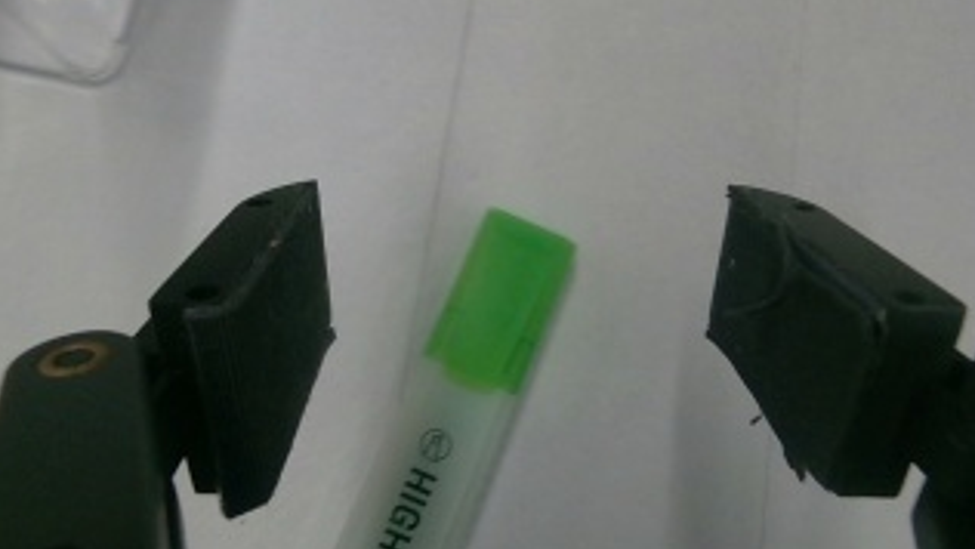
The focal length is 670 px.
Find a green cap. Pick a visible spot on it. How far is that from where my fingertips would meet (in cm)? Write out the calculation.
Where the fingertips would meet: at (508, 267), depth: about 10.8 cm
Green cap: at (513, 279), depth: about 15.7 cm
Forward = object depth - fingertip depth = 15.7 - 10.8 = 4.9 cm
Right of the fingertips: about 0.3 cm
Down from the fingertips: about 0.1 cm
Total distance = sqrt(forward^2 + right^2 + down^2) = sqrt(4.9^2 + 0.3^2 + 0.1^2) = 4.9 cm
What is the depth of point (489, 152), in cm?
17.6
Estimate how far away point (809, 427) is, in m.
0.090
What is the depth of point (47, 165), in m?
0.171
